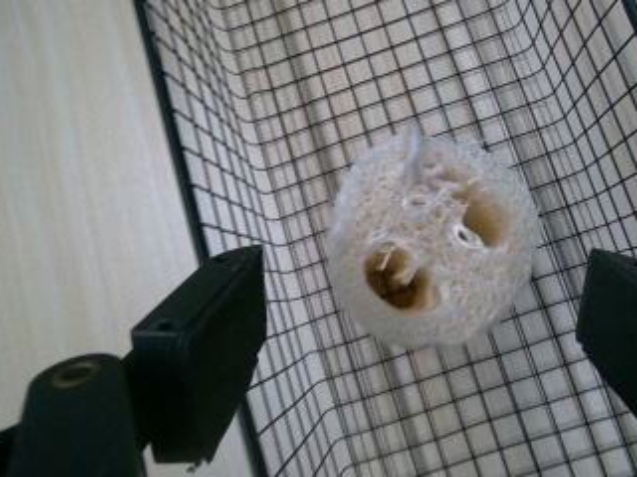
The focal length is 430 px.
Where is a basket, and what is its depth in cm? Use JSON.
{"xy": [293, 80], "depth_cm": 21.9}
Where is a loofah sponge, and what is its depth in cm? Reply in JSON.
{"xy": [434, 227], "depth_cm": 12.3}
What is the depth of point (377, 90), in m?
0.214
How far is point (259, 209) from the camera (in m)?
0.213
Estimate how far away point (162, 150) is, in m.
0.222
